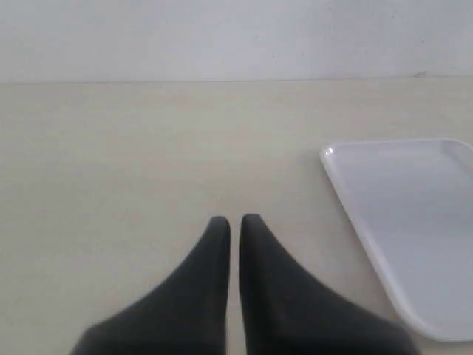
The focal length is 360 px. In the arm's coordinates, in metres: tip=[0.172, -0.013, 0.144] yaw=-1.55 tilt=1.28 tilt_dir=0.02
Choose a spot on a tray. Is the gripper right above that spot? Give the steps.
Tray: at (414, 221)
Going straight down, the gripper lands: below the image
Offset right in the image ≈ 0.181 m
Offset up in the image ≈ 0.181 m
Image right, in the arm's axes = (cos(yaw), sin(yaw)) = (cos(-1.55), sin(-1.55)) = (0.021, -1.000)
Image up, in the arm's axes = (-sin(yaw), cos(yaw)) = (1.000, 0.021)
Move = offset right * image right + offset up * image up = 0.181 * (0.021, -1.000) + 0.181 * (1.000, 0.021) = (0.185, -0.177) m
Target = tip + move = (0.172, -0.013) + (0.185, -0.177) = (0.357, -0.190) m
Length of the move = sqrt(0.185^2 + (-0.177)^2) = 0.256 m
Lined up (within 0.02 m)? 0.256 >= 0.02, so no
